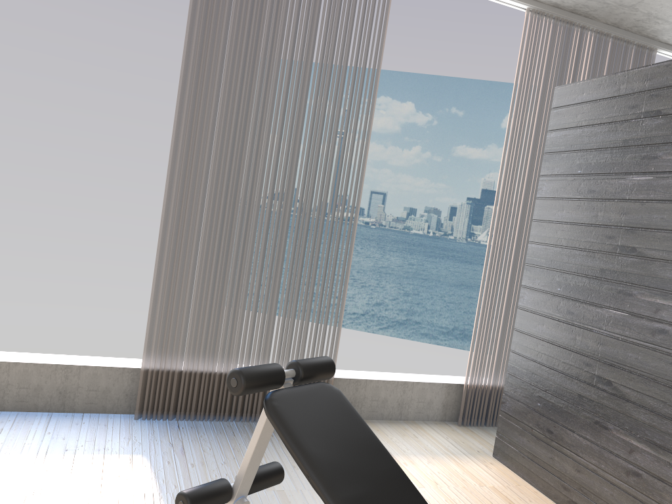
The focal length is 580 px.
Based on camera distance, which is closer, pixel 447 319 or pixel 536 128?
pixel 536 128

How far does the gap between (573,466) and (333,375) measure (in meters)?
1.52

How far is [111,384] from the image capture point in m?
3.15

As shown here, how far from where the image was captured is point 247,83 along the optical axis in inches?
124

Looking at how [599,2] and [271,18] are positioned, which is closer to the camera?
[271,18]

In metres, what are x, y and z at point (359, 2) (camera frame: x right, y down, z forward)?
(0.14, -1.42, 3.31)

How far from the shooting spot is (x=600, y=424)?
2.68 meters

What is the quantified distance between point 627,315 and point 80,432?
2657 mm

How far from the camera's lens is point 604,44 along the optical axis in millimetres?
3905

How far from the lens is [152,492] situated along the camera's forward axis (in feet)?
7.90

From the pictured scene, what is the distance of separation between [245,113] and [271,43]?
16.1 inches

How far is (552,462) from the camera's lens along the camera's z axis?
2.93 metres

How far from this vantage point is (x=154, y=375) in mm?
3143

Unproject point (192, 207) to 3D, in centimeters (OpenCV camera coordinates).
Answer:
(-77, -24, 312)

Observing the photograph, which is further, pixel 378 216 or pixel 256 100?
pixel 378 216

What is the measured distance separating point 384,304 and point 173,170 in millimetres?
30127

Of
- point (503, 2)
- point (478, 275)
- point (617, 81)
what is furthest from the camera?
point (478, 275)

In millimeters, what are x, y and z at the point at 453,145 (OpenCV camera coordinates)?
(6415, -5840, 31871)

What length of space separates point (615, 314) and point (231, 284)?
1.95m

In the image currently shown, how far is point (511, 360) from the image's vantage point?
131 inches

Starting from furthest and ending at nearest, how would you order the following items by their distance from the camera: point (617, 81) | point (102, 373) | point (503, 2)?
1. point (503, 2)
2. point (102, 373)
3. point (617, 81)

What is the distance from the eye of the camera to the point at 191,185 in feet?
10.2

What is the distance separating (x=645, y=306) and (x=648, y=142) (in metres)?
0.74
